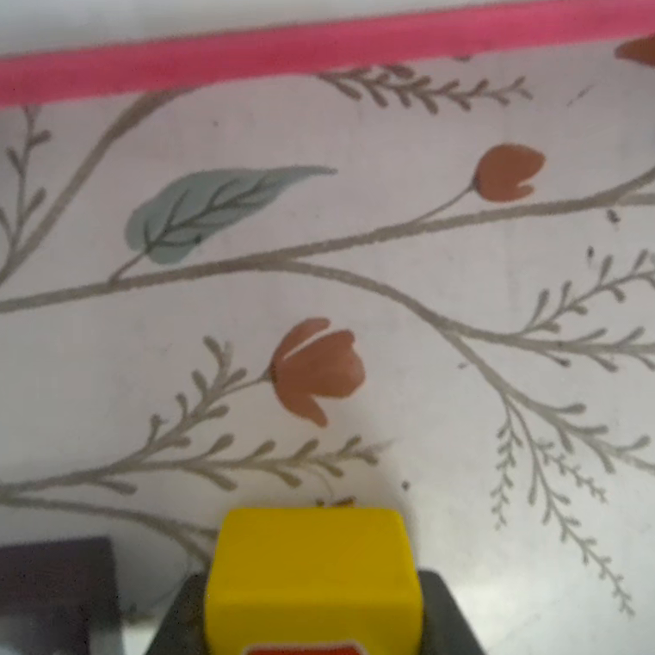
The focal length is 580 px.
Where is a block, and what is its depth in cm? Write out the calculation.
Position in the image: (312, 584)
Opposite edges: (207, 642), (419, 640)
Size in the image = √((419 − 207)² + (642 − 640)²) = 212 px
True size ≈ 2.9 cm
Distance from the camera = focal length × true size ÷ size in the image = 580 × 2.9 ÷ 212 = 7.9 cm
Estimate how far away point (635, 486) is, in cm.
10.6
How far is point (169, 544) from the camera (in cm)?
10.0
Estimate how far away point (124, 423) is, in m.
0.097
